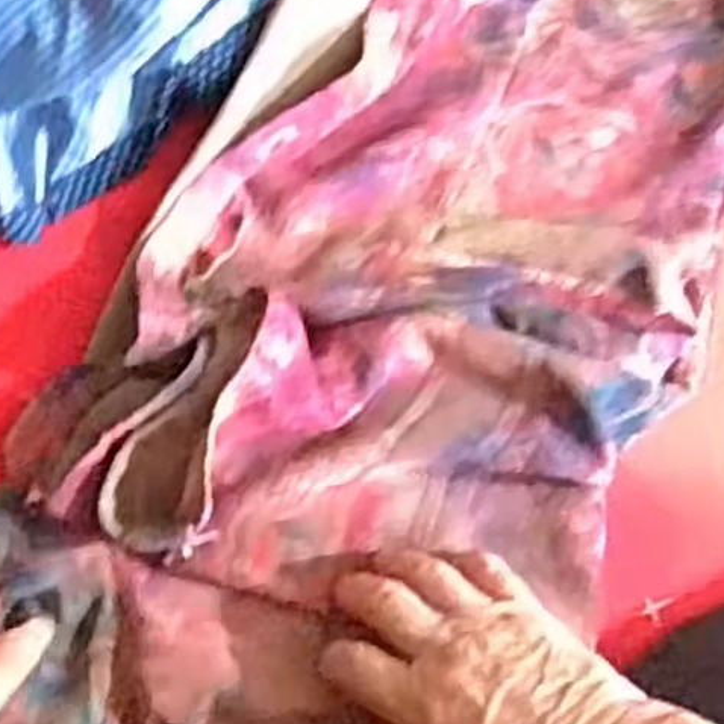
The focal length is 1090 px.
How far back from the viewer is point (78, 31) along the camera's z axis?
521 millimetres

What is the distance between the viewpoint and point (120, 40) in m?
0.519

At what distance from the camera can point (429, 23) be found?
22.31 inches

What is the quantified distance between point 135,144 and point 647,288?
0.270m

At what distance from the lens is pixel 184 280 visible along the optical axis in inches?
21.13

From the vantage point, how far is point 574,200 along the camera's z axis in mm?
585

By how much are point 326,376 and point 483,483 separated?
9.3cm

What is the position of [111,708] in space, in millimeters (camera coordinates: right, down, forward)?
(-116, 158, 510)

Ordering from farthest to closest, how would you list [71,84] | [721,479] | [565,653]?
[721,479]
[71,84]
[565,653]

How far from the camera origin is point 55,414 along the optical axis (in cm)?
51.3

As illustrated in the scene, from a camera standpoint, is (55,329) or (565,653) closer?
(565,653)

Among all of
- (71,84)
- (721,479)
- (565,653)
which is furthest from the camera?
(721,479)

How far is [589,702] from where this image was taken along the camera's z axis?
0.447 m

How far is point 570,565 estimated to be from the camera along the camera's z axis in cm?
54.1

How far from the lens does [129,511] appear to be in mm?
523

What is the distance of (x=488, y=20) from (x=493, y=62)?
23mm

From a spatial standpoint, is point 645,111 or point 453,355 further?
point 645,111

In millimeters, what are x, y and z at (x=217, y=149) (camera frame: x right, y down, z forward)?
(-73, -108, 540)

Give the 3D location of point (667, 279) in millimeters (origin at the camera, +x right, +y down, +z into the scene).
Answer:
(151, -43, 558)

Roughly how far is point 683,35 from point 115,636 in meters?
0.436

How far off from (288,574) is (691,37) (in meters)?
0.365

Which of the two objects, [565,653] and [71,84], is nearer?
[565,653]

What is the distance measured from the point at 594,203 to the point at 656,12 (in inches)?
4.68
